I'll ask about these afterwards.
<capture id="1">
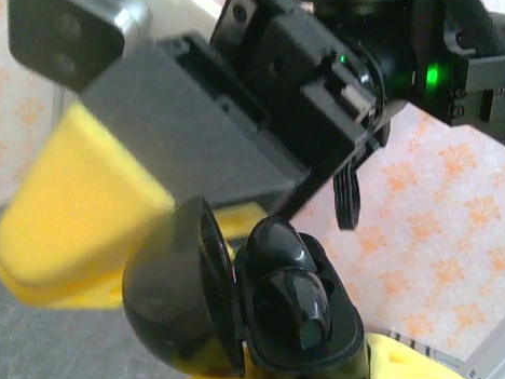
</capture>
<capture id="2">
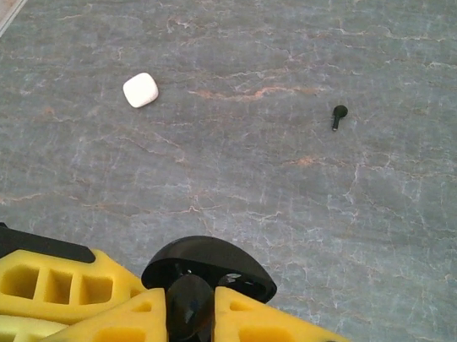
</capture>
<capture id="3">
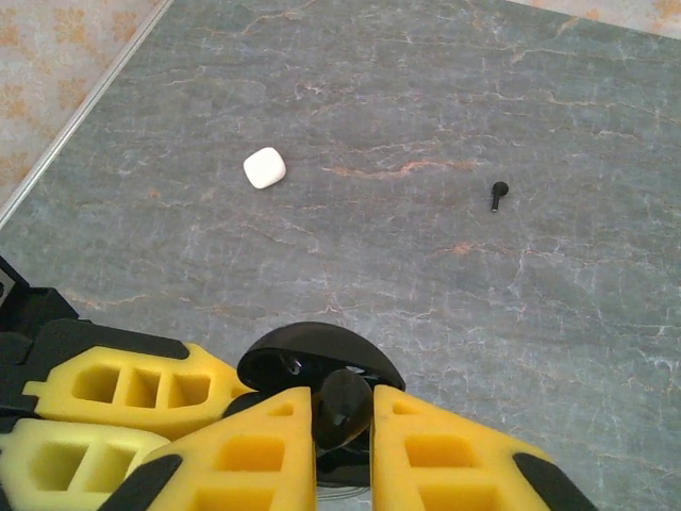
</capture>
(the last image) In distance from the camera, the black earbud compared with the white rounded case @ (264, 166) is closer.
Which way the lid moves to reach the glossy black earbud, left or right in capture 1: right.
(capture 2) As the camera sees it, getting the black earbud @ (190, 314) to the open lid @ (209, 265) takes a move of 0.6 centimeters to the right, 0.6 centimeters up and 2.6 centimeters forward.
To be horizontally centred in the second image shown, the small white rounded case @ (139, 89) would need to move right.
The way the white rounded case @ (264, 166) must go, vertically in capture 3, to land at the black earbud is down.
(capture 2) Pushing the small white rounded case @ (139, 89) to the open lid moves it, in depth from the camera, closer
